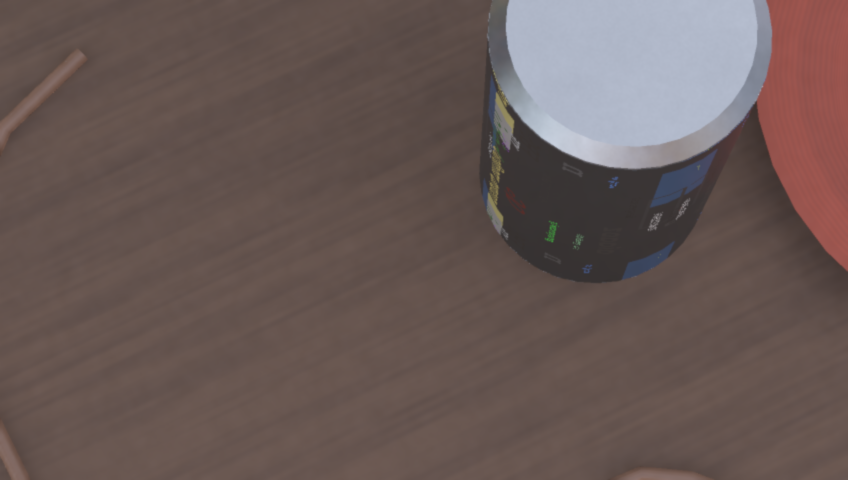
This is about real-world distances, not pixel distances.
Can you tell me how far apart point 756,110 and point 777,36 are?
23 mm

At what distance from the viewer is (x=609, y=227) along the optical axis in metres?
0.484

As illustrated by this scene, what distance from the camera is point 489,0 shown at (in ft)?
1.872

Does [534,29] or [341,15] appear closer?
[534,29]

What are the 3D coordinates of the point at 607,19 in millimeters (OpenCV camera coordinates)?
(42, -51, 439)

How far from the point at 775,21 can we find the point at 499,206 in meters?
0.102

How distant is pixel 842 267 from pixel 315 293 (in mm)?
152

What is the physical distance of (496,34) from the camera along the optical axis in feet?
1.445

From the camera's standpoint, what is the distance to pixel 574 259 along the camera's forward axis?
52.0 cm

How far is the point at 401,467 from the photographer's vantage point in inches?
21.08

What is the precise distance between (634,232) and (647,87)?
0.065m

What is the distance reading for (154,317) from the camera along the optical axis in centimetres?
54.7

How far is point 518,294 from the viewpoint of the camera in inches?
21.56

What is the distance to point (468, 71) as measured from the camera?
0.565 metres

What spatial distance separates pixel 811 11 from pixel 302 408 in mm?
188

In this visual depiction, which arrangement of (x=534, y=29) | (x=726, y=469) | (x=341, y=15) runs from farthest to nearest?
(x=341, y=15) > (x=726, y=469) > (x=534, y=29)

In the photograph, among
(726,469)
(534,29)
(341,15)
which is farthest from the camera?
(341,15)

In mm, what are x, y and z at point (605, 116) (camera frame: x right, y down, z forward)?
(41, -28, 433)

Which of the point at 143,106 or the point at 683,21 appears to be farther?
the point at 143,106

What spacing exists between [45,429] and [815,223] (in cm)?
22.6

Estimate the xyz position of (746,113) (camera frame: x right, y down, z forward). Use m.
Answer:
(0.074, -0.029, 0.437)

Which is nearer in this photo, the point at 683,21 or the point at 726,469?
the point at 683,21

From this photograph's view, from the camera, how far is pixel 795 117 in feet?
1.794
